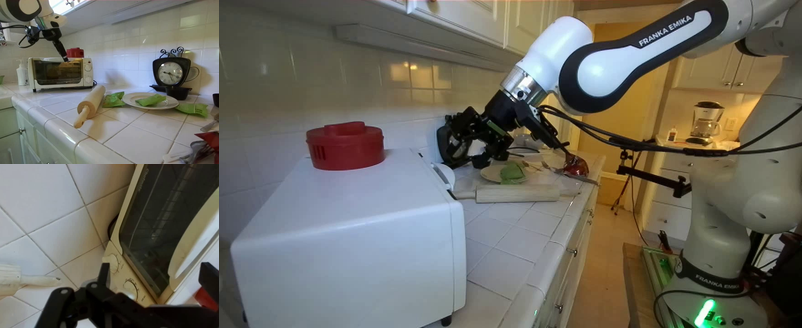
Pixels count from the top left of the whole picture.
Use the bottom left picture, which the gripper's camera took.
(1) Out of the door handle @ [202, 225] and the spot at [151, 297], which is closer in?
Solution: The door handle @ [202, 225].
(2) Find the depth of the spot at [45, 278].
Solution: Around 35.2 cm.
(3) Quick one: the spot at [3, 246] nearer the lens than the spot at [47, 179]?
Solution: No.
(4) How far apart are the spot at [151, 297] and the door handle @ [202, 225] in real space, point to point?
Solution: Around 16.4 cm.
(5) Which one is deeper in the image, the spot at [72, 200] or the spot at [213, 197]?
Solution: The spot at [72, 200].
(6) How far does the spot at [78, 304] lie from the point of view of this shot?
Solution: Around 11.3 cm.
